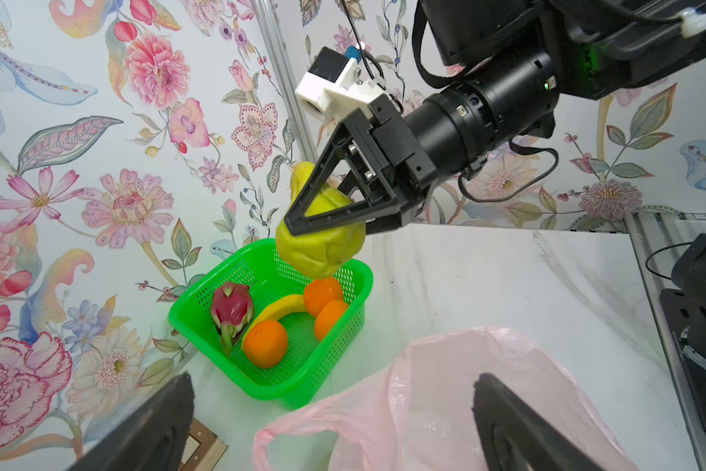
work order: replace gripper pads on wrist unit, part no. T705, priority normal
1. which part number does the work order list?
T705
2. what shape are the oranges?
they're round, like balls.
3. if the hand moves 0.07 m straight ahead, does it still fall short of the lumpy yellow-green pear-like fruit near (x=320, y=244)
Yep
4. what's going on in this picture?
a black robot gripper is holding a yellow-green fruit above a green basket of fruit on a white marble-look table, with a pink plastic bag in front and flowery wallpaper behind.
